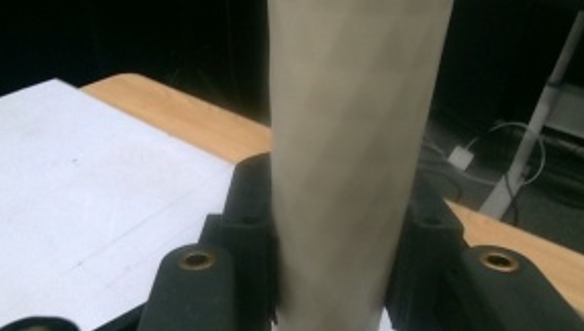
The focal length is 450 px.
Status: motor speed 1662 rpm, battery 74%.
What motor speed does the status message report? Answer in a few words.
1662 rpm
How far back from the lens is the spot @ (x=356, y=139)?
6.4 cm
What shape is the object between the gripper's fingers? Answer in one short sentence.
It is shaped like a tall cylinder that narrows slightly towards the bottom.
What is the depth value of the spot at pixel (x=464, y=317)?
7.0 cm
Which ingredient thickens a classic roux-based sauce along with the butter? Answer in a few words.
Wheat flour
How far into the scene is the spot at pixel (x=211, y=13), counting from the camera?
137.7 cm
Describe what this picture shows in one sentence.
A pale, upright object with a faint diamond pattern stands between the black fingers of a gripper, with a white sheet on a wooden table and a cable in the dark background.
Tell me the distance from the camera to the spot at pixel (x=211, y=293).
6.3 cm
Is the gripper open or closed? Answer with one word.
Open
